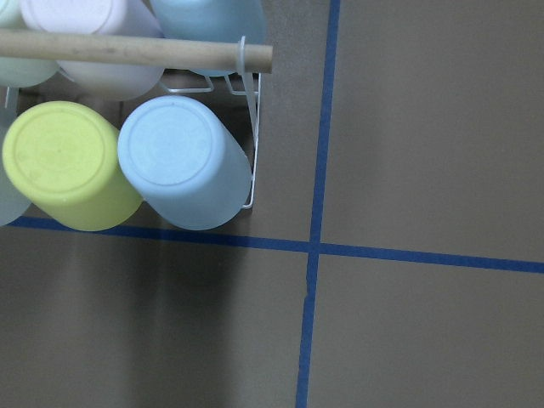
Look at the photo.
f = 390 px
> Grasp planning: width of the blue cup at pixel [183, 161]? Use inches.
About 2.3 in.
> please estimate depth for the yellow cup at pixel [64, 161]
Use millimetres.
About 208 mm.
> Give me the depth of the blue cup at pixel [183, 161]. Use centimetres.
About 20.7 cm.
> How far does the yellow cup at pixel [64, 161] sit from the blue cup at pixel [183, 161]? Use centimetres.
About 6.3 cm.
